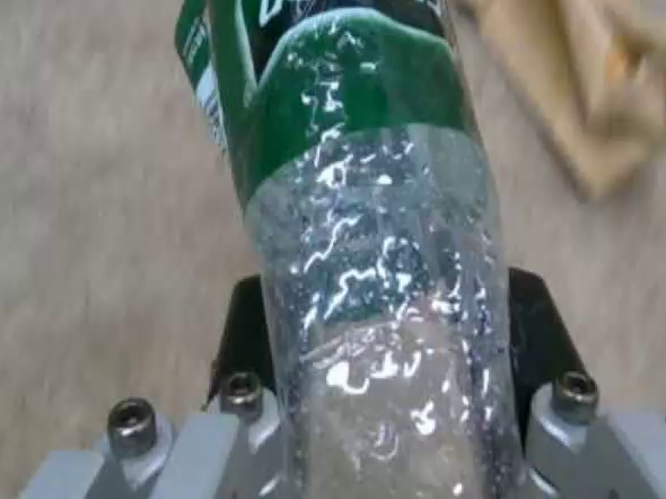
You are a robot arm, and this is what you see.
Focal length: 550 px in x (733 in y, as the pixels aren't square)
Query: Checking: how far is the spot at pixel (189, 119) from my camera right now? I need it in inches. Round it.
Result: roughly 11 inches
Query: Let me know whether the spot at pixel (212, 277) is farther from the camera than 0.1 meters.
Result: yep
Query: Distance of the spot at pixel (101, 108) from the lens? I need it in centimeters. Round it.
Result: roughly 27 centimeters
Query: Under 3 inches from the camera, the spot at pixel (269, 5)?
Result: nope
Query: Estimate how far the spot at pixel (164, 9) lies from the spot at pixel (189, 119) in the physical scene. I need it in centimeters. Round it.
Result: roughly 6 centimeters
